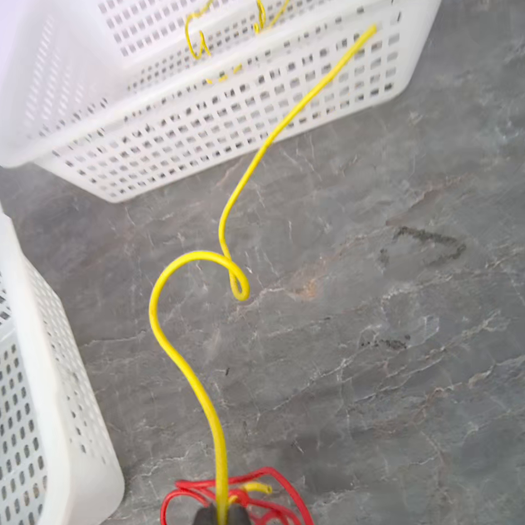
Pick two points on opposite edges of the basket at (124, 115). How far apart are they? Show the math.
Physical size: about 31.8 cm
Edges: (1, 97), (393, 97)
Apparent size = 393 - 1 = 392 px
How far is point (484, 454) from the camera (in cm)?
19.2
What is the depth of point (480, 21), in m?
0.288
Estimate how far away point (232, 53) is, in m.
0.218
